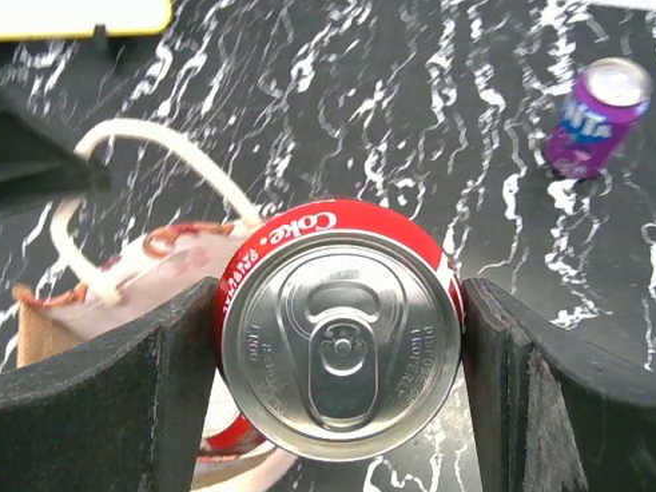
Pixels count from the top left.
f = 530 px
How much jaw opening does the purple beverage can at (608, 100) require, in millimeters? 60 mm
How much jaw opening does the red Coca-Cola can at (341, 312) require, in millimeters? 62 mm
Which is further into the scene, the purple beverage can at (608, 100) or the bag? the purple beverage can
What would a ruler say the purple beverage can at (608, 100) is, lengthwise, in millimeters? 123 mm
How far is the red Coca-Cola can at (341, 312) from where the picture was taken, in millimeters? 127 mm
